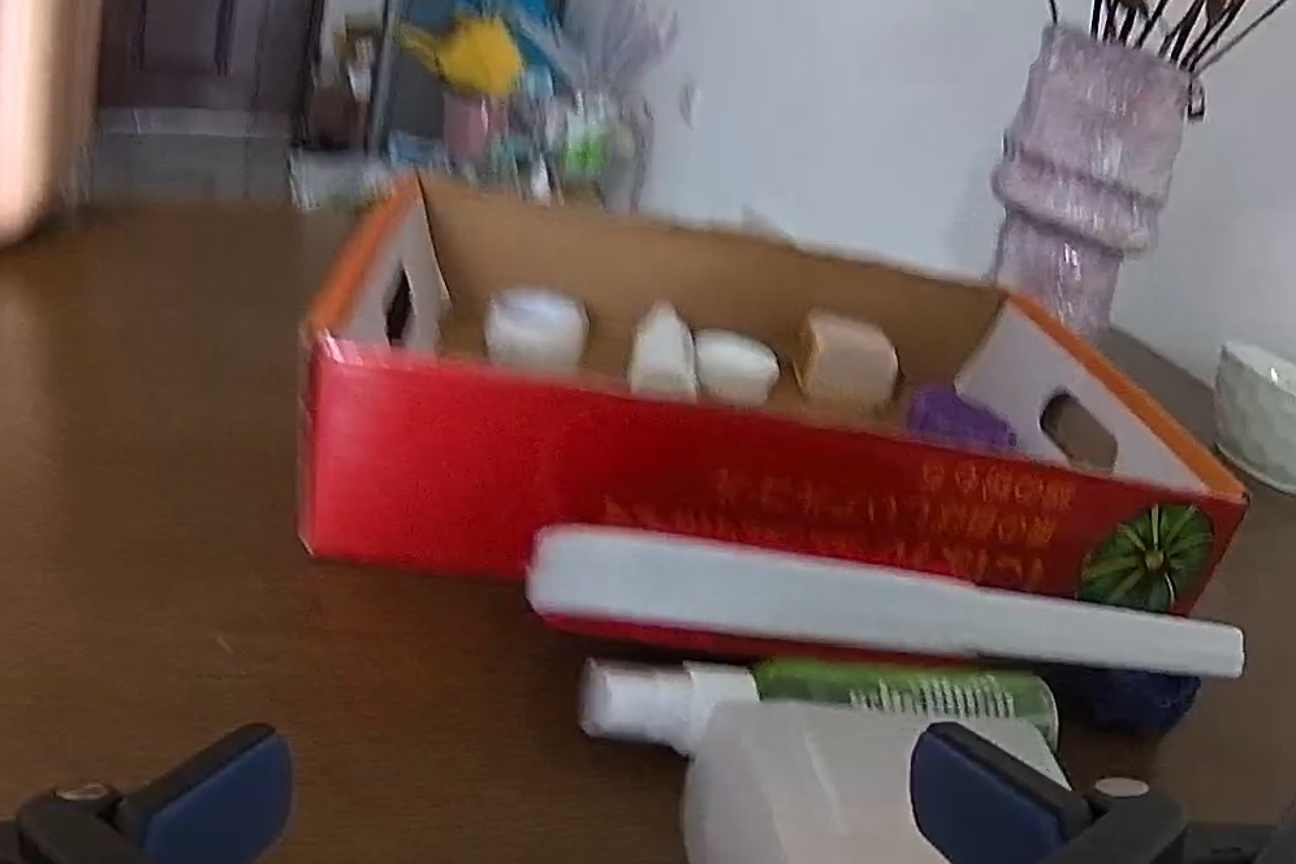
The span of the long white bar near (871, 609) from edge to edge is 0.022 m.
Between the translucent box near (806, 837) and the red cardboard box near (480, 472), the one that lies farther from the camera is the red cardboard box.
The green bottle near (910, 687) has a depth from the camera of 0.239 m.
